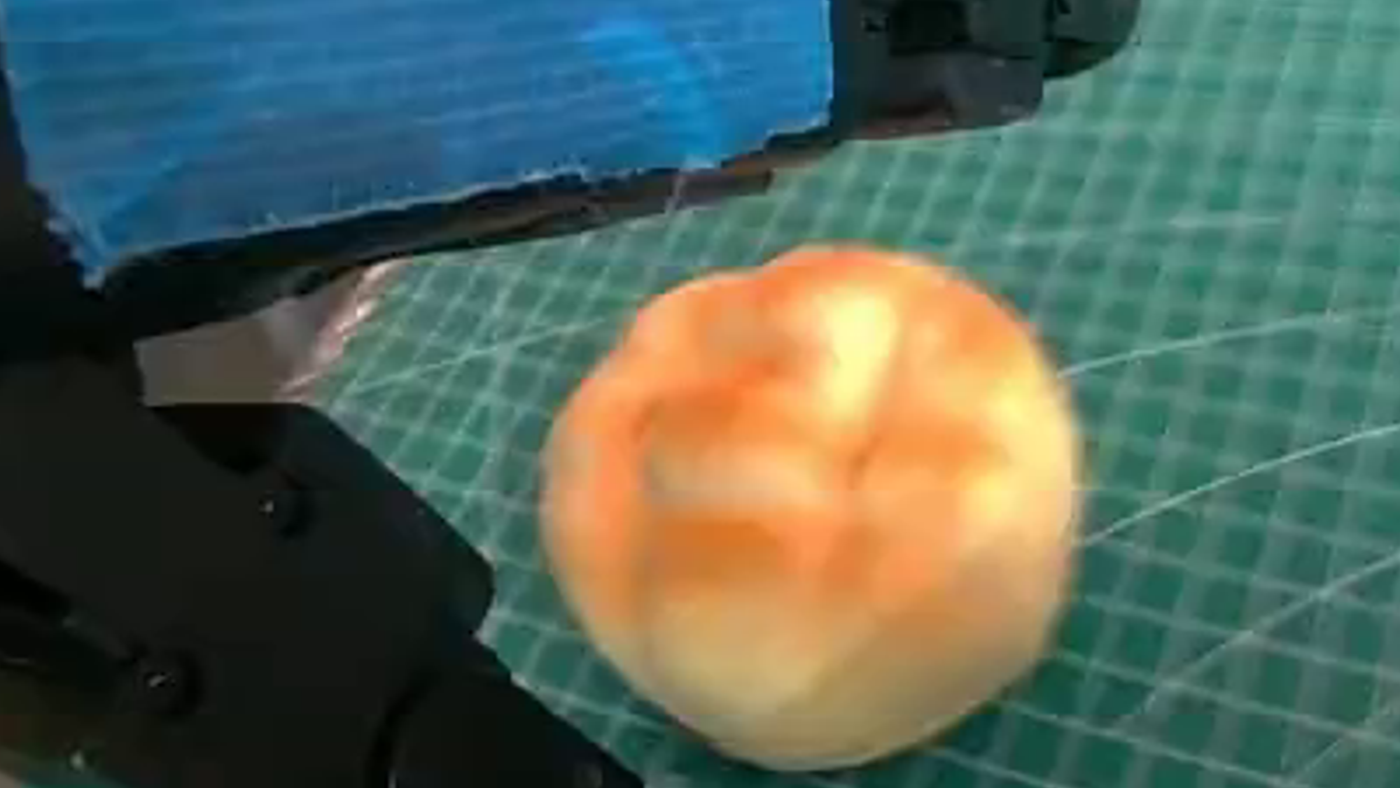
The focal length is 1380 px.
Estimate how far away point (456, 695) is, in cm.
9.2
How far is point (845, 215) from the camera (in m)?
0.273
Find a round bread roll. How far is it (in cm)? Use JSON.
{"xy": [813, 481], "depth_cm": 18.0}
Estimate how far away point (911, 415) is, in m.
0.186
